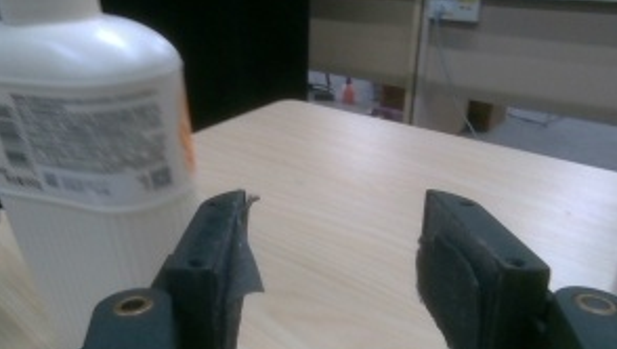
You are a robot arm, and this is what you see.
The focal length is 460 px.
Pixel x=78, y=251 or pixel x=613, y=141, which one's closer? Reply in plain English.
That's pixel x=78, y=251.
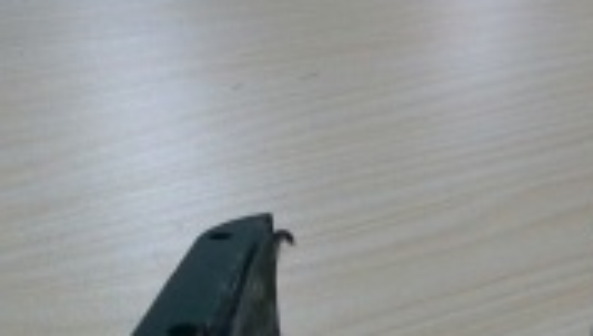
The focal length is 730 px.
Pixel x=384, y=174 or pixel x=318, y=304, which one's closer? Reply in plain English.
That's pixel x=318, y=304.
